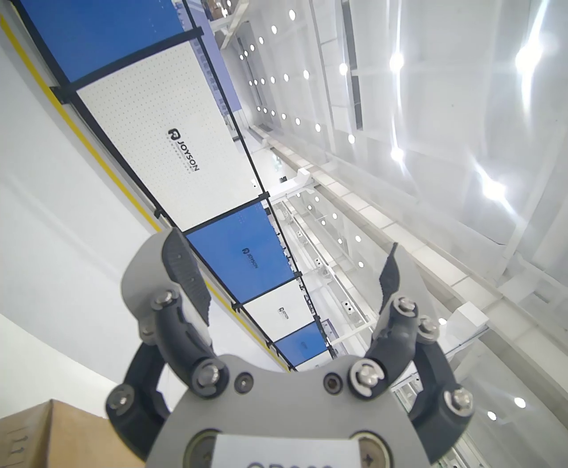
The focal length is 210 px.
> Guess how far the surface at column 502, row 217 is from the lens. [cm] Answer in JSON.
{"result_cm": 408.4}
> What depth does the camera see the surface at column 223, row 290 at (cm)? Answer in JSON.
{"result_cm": 289.6}
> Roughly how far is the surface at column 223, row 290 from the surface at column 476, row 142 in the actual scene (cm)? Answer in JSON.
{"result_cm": 547.4}
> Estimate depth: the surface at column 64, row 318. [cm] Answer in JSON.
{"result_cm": 87.1}
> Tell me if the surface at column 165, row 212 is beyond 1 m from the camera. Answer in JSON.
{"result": true}
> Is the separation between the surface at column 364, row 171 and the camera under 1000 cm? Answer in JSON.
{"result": true}
